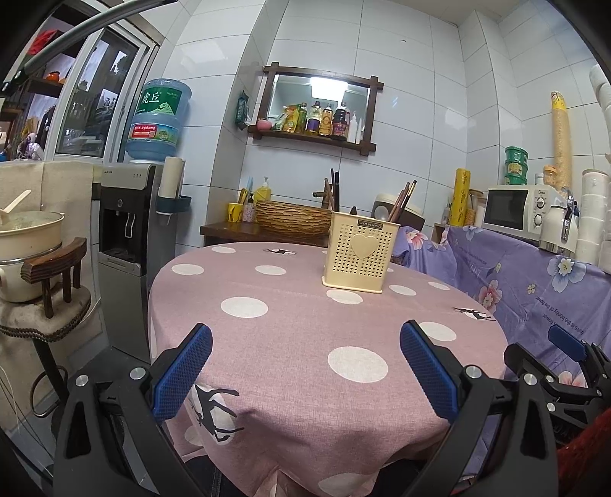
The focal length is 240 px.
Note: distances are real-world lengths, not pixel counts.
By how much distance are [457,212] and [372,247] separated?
1.03m

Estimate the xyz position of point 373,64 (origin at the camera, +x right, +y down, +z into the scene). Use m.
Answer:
(0.457, -1.309, 1.139)

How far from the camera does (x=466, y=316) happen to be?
40.5cm

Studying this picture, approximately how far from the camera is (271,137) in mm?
1298

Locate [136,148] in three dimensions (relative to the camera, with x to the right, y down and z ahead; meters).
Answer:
(-0.722, -0.461, 0.723)

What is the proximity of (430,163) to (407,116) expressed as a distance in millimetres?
348

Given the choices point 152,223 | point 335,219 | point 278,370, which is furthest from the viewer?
point 152,223

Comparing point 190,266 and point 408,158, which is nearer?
point 190,266

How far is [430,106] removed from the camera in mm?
1187

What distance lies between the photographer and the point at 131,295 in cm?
80.6

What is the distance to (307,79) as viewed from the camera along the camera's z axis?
1202 millimetres

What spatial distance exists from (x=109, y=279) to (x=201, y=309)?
0.91 metres

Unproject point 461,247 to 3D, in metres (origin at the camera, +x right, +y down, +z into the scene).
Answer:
(0.807, -0.047, 1.027)

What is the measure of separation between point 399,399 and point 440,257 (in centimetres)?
92.7

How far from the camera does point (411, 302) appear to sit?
1.507 feet

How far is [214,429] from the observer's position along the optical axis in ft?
0.52

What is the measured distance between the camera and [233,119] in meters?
1.01

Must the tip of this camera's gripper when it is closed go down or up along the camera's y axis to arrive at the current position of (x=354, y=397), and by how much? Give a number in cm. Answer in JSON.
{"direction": "down", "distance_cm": 9.7}

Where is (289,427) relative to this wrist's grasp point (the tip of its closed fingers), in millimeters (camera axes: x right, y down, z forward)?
(-13, 104, 23)

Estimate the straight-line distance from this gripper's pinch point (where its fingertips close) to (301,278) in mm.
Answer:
374

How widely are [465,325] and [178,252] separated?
118.9cm

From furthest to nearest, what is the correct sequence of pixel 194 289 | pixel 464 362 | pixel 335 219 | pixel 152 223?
pixel 152 223
pixel 335 219
pixel 194 289
pixel 464 362

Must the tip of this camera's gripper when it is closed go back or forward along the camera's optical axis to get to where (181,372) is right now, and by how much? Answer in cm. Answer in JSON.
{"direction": "back", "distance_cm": 5.6}

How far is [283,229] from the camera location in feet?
3.29

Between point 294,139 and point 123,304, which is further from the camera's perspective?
point 294,139

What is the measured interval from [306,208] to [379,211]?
1.489ft

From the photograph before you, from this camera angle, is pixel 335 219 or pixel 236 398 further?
pixel 335 219
